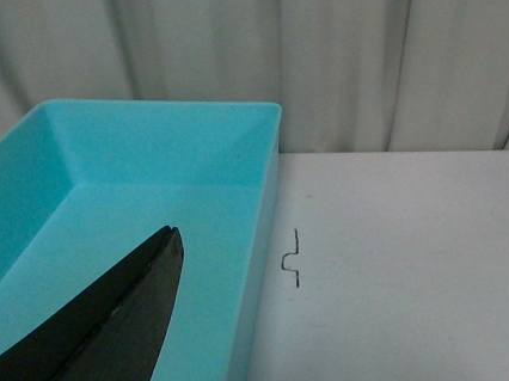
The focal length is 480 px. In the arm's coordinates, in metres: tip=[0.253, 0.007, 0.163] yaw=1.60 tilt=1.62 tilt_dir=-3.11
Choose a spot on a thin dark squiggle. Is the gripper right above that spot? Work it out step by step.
Thin dark squiggle: pixel (293, 259)
Going straight down, the gripper lands: below the picture
Gap right in the picture ≈ -0.031 m
Gap up in the picture ≈ 0.247 m
Picture right, in the arm's axes = (cos(yaw), sin(yaw)) = (cos(1.60), sin(1.60)) = (-0.029, 1.000)
Picture up, in the arm's axes = (-sin(yaw), cos(yaw)) = (-1.000, -0.029)
Move = gap right × picture right + gap up × picture up = -0.031 × (-0.029, 1.000) + 0.247 × (-1.000, -0.029) = (-0.246, -0.038) m
Target = tip + move = (0.253, 0.007) + (-0.246, -0.038) = (0.007, -0.031) m
Distance to move = √((-0.246)² + (-0.038)²) = 0.249 m
Lined up (within 0.02 m)? 0.249 ≥ 0.02, so no
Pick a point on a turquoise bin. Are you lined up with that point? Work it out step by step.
Turquoise bin: pixel (253, 243)
Going straight down, the gripper lands: below the picture
Gap right in the picture ≈ -0.052 m
Gap up in the picture ≈ 0.168 m
Picture right, in the arm's axes = (cos(yaw), sin(yaw)) = (cos(1.60), sin(1.60)) = (-0.029, 1.000)
Picture up, in the arm's axes = (-sin(yaw), cos(yaw)) = (-1.000, -0.029)
Move = gap right × picture right + gap up × picture up = -0.052 × (-0.029, 1.000) + 0.168 × (-1.000, -0.029) = (-0.166, -0.057) m
Target = tip + move = (0.253, 0.007) + (-0.166, -0.057) = (0.087, -0.050) m
Distance to move = √((-0.166)² + (-0.057)²) = 0.176 m
Lined up (within 0.02 m)? 0.176 ≥ 0.02, so no
